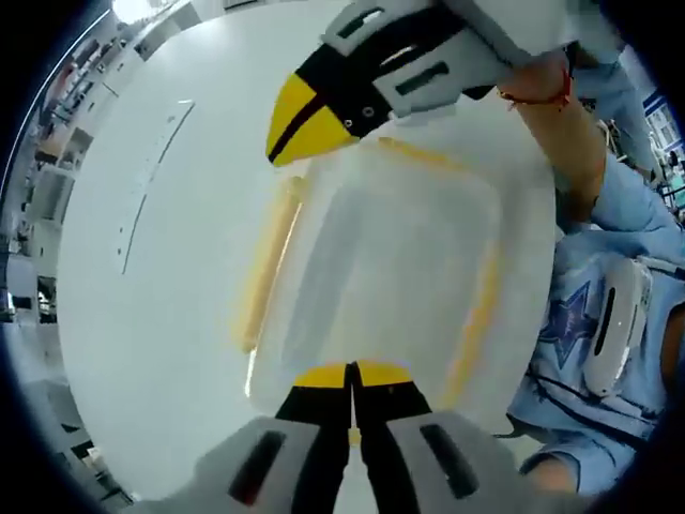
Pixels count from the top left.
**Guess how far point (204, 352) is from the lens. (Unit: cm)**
Its depth is about 19.9 cm.

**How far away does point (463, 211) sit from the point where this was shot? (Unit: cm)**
Estimated at 20.8 cm.

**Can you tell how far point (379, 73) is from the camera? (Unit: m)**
About 0.073 m from the camera.

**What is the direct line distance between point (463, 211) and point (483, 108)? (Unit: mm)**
Estimated: 175 mm.

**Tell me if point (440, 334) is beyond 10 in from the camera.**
no

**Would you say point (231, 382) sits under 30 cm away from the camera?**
yes

